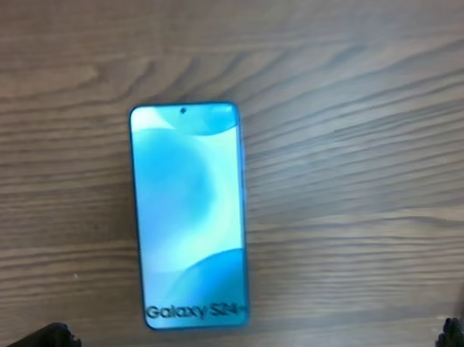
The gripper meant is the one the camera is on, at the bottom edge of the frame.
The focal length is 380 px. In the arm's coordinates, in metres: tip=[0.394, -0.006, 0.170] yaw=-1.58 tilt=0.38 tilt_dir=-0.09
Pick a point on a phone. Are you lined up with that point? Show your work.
Phone: at (187, 151)
Going straight down, the gripper lands at: (251, 237)
Offset right in the picture ~ -0.044 m
Offset up in the picture ~ 0.061 m
Picture right, in the arm's axes = (cos(yaw), sin(yaw)) = (cos(-1.58), sin(-1.58)) = (-0.009, -1.000)
Picture up, in the arm's axes = (-sin(yaw), cos(yaw)) = (1.000, -0.009)
Move = offset right * picture right + offset up * picture up = -0.044 * (-0.009, -1.000) + 0.061 * (1.000, -0.009) = (0.061, 0.043) m
New position = tip + move = (0.394, -0.006) + (0.061, 0.043) = (0.455, 0.037) m
Distance to move = sqrt(0.061**2 + 0.043**2) = 0.075 m
Lined up (within 0.02 m)? 0.075 >= 0.02, so no
